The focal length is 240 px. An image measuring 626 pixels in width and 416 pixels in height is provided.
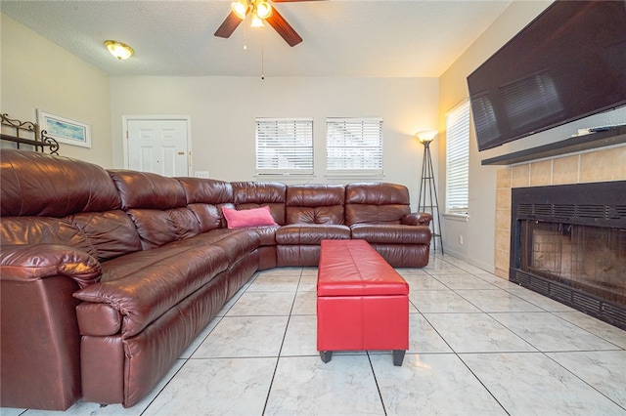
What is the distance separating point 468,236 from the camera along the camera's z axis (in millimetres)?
3027

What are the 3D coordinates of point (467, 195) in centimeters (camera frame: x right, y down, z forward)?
(199, -16, 310)

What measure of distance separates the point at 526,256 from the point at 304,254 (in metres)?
2.15

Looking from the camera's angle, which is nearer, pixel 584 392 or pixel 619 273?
pixel 584 392

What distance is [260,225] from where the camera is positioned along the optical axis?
307 cm

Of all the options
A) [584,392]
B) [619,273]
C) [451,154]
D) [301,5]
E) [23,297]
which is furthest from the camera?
[451,154]

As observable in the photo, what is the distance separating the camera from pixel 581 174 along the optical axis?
5.68ft

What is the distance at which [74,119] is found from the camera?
10.9 ft

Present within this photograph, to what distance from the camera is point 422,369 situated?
1133mm

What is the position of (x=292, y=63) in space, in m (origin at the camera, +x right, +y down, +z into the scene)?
(-0.29, -2.08, 3.47)

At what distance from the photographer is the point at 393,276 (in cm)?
121

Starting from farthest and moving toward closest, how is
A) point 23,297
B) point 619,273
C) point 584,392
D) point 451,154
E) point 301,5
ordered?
point 451,154 → point 301,5 → point 619,273 → point 584,392 → point 23,297

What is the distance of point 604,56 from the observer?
1317mm

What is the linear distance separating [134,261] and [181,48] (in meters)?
3.05

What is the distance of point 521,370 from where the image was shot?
1.12 m

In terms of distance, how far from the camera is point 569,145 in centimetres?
159

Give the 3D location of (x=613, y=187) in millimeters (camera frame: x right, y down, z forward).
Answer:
(1879, -131, 1499)

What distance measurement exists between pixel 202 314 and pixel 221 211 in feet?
6.10

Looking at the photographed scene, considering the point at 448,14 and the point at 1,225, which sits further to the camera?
the point at 448,14

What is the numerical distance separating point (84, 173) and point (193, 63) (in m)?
2.73

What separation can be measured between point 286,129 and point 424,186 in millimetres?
2420

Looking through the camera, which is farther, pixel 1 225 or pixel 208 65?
pixel 208 65

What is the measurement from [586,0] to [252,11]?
7.33ft
